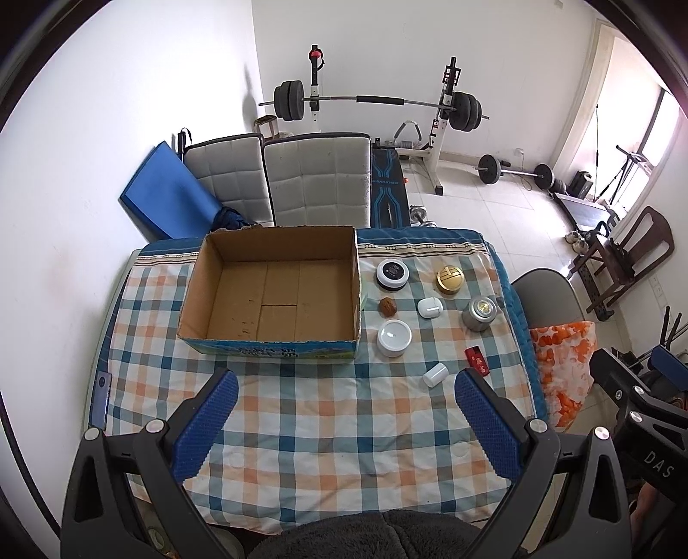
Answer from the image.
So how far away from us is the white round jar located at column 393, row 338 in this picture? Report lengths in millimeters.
About 494 millimeters
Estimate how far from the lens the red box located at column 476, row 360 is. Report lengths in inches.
About 19.1 inches
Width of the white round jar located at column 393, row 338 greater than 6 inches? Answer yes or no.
No
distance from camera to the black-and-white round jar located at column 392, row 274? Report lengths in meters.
About 0.579 meters
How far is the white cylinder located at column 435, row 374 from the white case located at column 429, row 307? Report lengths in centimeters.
About 14.8 centimeters
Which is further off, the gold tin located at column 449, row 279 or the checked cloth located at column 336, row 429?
The gold tin
